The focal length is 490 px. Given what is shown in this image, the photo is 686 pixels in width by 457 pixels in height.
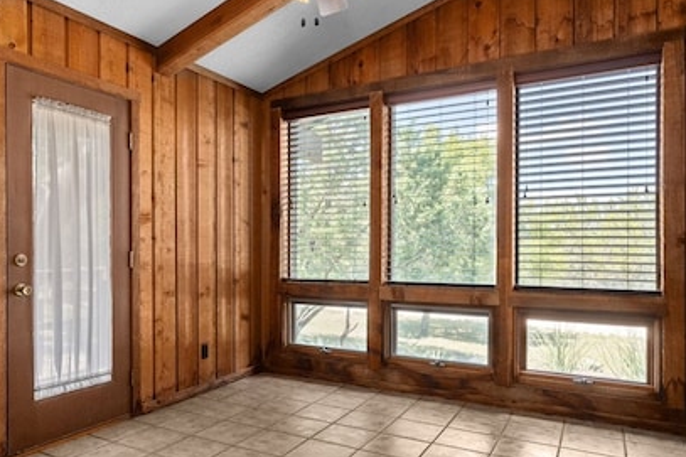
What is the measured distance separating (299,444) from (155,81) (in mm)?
2823

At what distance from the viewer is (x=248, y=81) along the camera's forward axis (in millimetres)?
4561

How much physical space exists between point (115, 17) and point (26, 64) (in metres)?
0.74

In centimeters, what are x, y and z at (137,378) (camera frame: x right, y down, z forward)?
(-151, 110, 337)

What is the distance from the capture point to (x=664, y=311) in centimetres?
347

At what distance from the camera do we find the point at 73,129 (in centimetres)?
302

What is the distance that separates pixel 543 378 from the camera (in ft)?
12.3

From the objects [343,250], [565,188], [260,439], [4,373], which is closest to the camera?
[4,373]

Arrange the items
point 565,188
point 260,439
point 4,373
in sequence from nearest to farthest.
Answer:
point 4,373 → point 260,439 → point 565,188

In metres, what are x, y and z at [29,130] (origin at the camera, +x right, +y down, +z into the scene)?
(-1.86, -0.58, 2.74)

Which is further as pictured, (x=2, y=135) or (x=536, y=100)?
(x=536, y=100)

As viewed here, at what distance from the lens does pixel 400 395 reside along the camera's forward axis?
408cm

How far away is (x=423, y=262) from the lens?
4.20 m

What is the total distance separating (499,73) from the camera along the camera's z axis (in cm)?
397

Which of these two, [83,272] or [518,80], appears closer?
[83,272]

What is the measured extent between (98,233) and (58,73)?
3.38 ft

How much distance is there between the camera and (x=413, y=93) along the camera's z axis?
427 cm

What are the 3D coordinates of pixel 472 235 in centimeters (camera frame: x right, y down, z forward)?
(100, 7, 403)

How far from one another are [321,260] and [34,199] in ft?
8.27

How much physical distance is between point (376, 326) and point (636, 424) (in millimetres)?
1917

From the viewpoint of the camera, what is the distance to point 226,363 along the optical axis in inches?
171

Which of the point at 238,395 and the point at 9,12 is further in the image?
the point at 238,395

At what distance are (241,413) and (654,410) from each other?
2813 millimetres
